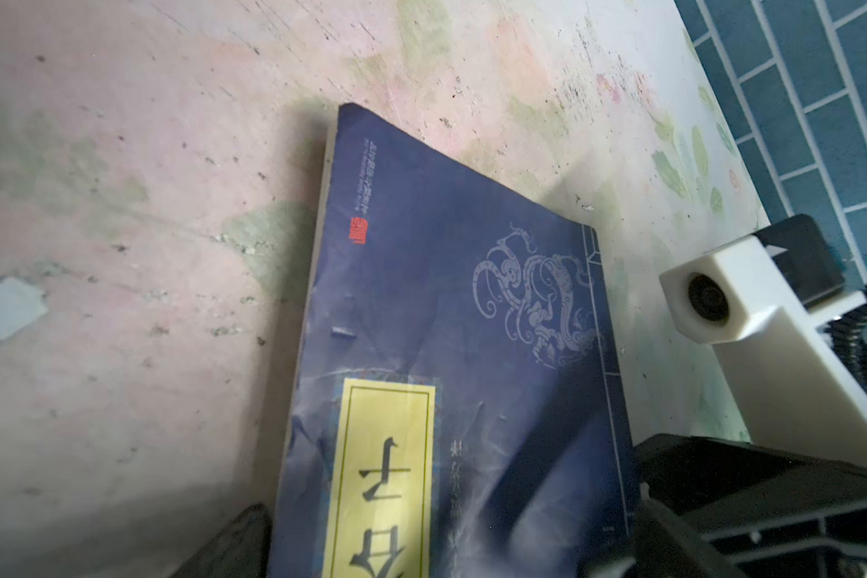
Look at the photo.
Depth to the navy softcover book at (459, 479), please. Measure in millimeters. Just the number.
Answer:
118
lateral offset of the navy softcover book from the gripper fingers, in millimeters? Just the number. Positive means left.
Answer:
-4
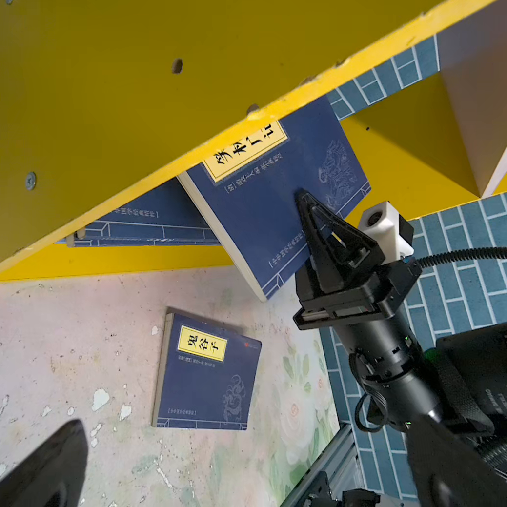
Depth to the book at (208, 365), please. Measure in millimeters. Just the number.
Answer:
476
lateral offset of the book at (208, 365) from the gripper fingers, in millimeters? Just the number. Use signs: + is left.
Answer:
+50
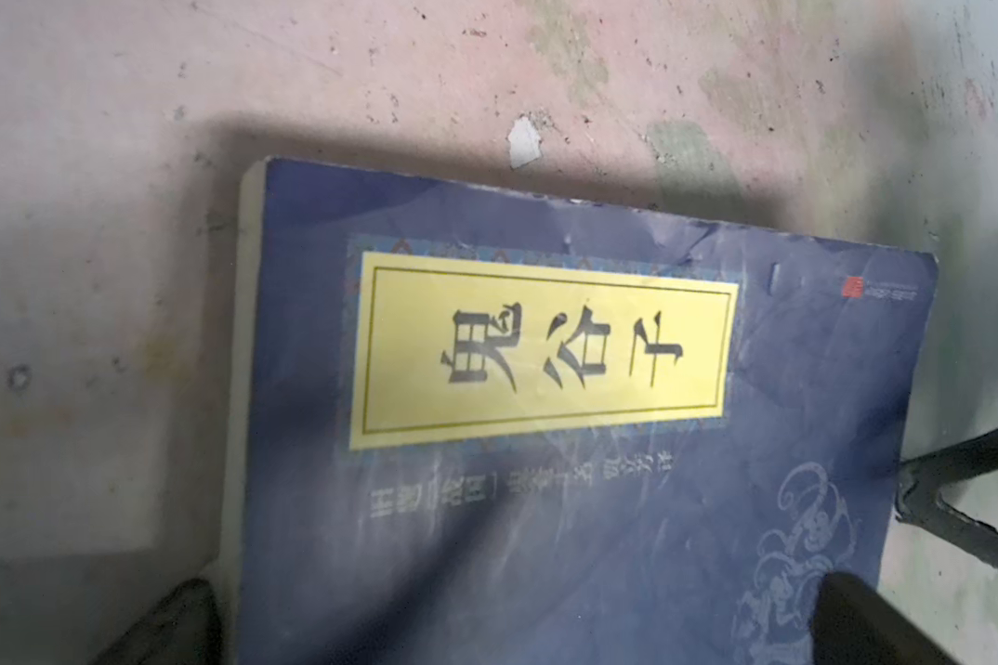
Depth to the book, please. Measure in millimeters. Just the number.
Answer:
112
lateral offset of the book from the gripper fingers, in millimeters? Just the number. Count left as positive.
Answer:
-11
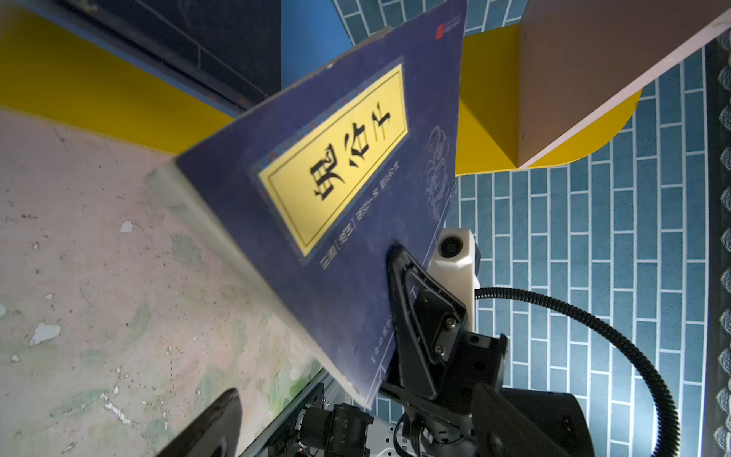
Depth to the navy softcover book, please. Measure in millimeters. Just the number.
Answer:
88
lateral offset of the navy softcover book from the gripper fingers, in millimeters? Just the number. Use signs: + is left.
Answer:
+10
